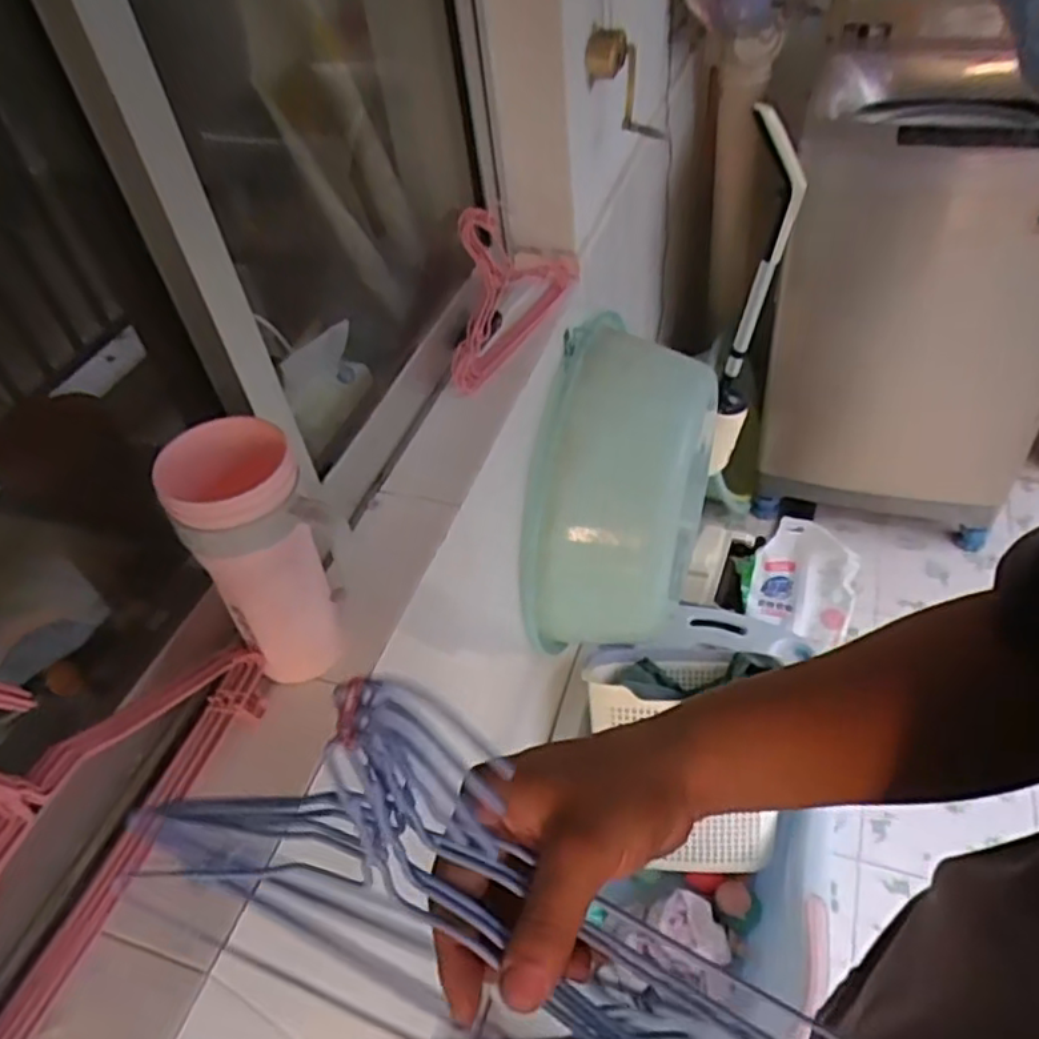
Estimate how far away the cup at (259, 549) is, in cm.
70.1
